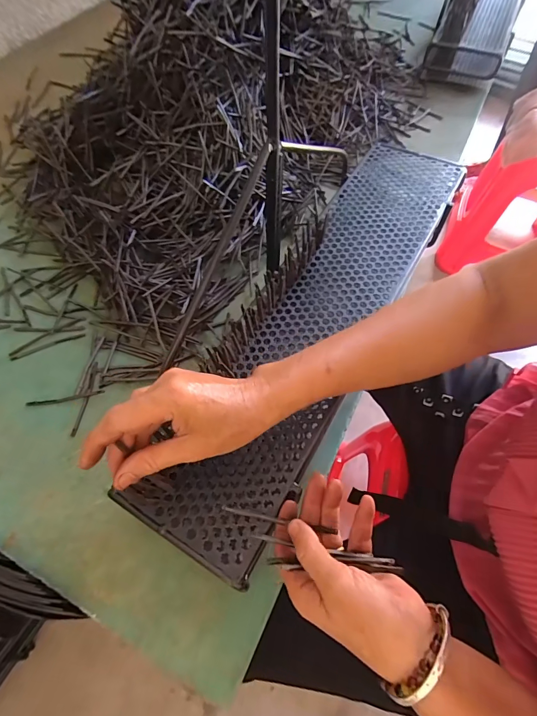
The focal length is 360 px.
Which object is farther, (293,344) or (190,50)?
(190,50)

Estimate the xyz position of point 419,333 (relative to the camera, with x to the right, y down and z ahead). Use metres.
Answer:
(0.123, -0.020, 0.293)

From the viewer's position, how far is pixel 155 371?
0.46 metres

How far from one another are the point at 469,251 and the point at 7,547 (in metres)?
1.46

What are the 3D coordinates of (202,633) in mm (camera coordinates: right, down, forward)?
(-60, 253, 329)

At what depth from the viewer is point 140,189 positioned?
1.858ft

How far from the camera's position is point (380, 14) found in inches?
39.91

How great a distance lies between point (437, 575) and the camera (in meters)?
0.40

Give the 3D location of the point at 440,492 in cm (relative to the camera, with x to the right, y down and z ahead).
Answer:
(19.7, 15.4, 41.0)

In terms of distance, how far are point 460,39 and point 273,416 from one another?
969mm

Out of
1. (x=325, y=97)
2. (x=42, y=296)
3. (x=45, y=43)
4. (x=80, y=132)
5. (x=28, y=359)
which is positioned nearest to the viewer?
(x=28, y=359)

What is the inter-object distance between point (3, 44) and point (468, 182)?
169.7 cm

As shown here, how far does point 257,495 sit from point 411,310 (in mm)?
206

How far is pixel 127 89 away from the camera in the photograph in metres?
0.58

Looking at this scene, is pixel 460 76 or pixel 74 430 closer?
pixel 74 430

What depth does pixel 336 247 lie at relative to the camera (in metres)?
0.46

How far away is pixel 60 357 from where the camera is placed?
1.566 feet

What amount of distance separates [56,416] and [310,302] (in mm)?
334

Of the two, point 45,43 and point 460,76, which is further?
point 45,43

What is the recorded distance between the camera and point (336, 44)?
0.71 meters

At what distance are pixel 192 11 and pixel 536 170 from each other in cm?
98.1

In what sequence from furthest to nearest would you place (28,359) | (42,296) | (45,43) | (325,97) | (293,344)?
(45,43)
(325,97)
(42,296)
(28,359)
(293,344)

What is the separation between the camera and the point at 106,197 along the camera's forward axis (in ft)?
2.10
